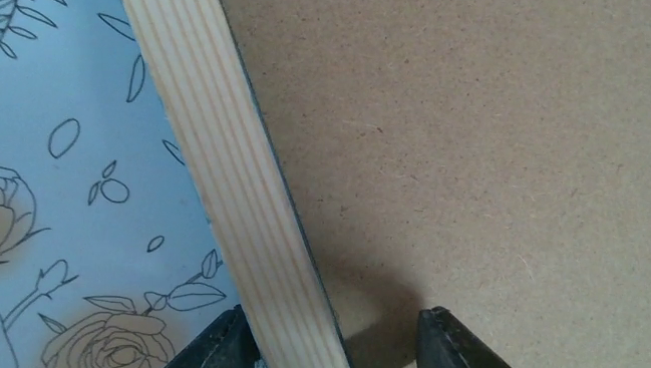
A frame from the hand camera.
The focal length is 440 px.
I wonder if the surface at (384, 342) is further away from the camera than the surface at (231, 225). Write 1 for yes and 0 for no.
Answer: 1
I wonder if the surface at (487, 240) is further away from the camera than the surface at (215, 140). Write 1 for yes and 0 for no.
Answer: 1
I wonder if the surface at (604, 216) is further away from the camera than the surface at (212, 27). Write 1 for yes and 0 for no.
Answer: 1
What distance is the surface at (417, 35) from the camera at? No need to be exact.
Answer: Approx. 9 cm.
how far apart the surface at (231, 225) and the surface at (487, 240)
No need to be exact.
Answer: Approx. 6 cm.
